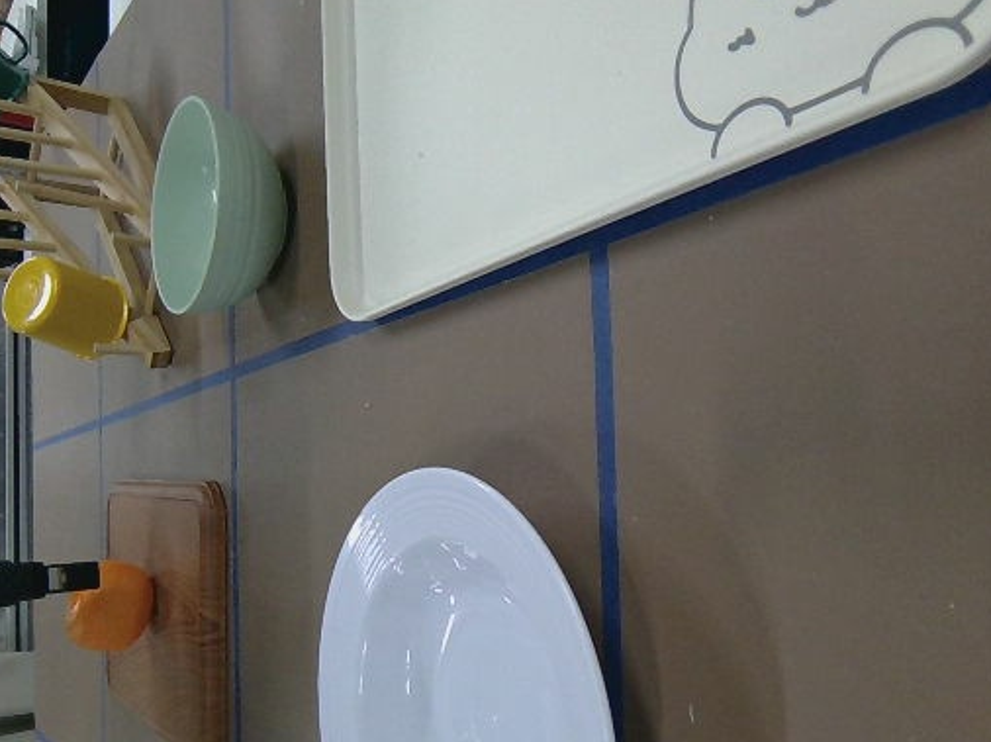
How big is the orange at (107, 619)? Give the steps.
Actual size ≈ 7.5 cm
Opposite edges: (101, 651), (119, 562)
Size in the image = √((119 - 101)² + (651 - 562)²) = 91 px
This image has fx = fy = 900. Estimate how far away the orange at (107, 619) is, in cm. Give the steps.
Distance from the camera = focal length × actual size / size in the image = 900 × 7.5 / 91 = 74.2 cm
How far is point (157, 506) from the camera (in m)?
0.760
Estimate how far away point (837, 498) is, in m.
0.267
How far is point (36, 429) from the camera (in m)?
1.266
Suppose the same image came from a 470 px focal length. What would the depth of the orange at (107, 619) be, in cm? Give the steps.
Distance from the camera = focal length × actual size / size in the image = 470 × 7.5 / 91 = 38.7 cm
